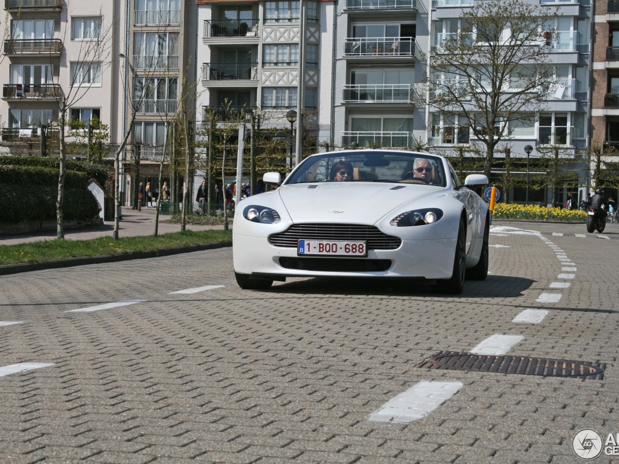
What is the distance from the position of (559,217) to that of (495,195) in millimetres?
5675

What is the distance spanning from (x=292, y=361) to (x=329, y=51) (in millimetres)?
65221

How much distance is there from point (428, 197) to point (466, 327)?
8.01 ft

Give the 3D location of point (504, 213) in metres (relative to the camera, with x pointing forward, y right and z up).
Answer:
(49.65, 9.95, 0.94)

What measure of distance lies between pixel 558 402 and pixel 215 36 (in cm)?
6691

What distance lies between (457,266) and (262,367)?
4.44 meters

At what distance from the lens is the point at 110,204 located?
1359 inches

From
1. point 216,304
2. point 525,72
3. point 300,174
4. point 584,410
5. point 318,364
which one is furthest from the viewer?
point 525,72

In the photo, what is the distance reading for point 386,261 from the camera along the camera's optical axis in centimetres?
914

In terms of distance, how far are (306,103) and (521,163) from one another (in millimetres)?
15552

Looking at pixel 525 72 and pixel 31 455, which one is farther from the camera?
pixel 525 72

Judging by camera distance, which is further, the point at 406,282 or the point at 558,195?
the point at 558,195

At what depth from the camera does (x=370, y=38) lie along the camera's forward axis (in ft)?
227

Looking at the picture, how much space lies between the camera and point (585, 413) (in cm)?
451

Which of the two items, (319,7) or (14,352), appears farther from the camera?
(319,7)

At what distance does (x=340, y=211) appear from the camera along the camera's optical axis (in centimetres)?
912

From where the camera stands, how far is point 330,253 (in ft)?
29.7

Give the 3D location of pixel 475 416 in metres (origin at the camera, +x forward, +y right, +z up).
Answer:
(4.38, 0.75, -0.83)

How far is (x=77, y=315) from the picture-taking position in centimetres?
811

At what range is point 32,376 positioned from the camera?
520cm

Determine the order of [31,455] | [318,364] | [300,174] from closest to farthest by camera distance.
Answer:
[31,455]
[318,364]
[300,174]

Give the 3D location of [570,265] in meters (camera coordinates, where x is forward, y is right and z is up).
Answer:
(15.92, 4.25, -0.55)

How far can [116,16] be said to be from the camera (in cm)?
7067
